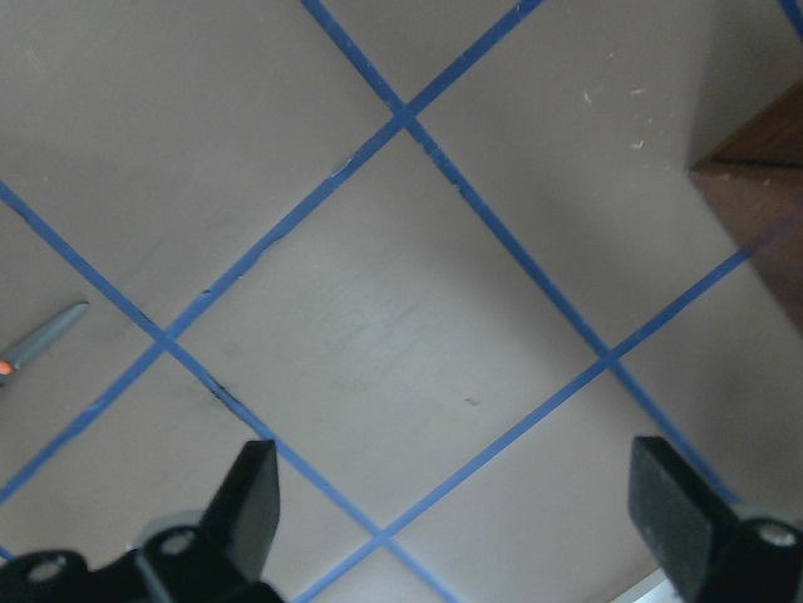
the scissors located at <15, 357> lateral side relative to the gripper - Left
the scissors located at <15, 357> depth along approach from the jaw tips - 26.8 cm
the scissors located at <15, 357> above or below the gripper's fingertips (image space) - Above
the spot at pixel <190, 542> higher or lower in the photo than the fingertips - Lower
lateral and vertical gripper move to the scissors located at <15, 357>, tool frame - 31.7 cm left; 6.3 cm down
